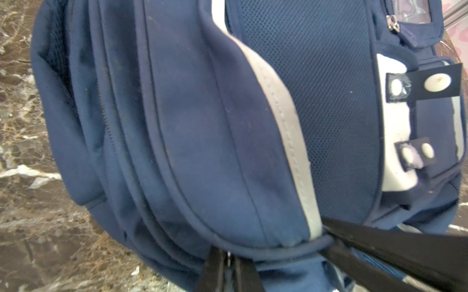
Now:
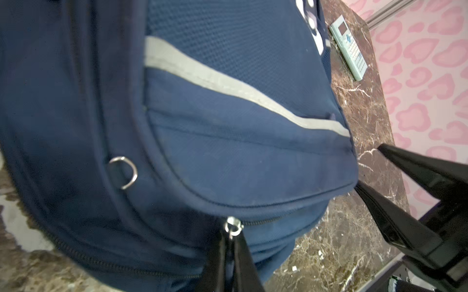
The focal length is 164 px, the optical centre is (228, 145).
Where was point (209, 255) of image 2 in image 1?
moved
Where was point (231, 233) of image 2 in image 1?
moved
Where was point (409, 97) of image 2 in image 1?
out of view
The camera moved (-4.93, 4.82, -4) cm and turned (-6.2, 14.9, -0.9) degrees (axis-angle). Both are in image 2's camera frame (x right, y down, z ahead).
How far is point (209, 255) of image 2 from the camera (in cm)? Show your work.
Same point in image 1: it moved, so can't triangulate
Depth ≈ 7.3 cm
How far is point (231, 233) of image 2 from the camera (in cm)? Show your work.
Same point in image 1: it moved, so can't triangulate
Depth ≈ 7.3 cm
